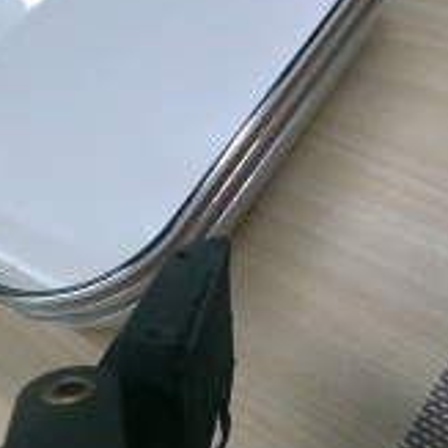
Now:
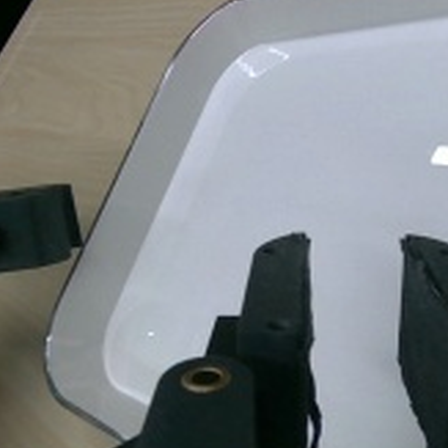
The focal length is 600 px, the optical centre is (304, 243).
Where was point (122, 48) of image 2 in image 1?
out of view
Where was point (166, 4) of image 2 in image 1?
out of view
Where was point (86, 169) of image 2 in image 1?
out of view
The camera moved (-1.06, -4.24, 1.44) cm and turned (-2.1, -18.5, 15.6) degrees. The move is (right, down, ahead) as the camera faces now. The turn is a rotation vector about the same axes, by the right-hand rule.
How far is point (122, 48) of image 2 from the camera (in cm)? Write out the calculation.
In image 1: out of view, so can't triangulate
Depth ≈ 32.9 cm
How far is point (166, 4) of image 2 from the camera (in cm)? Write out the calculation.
In image 1: out of view, so can't triangulate
Depth ≈ 32.1 cm
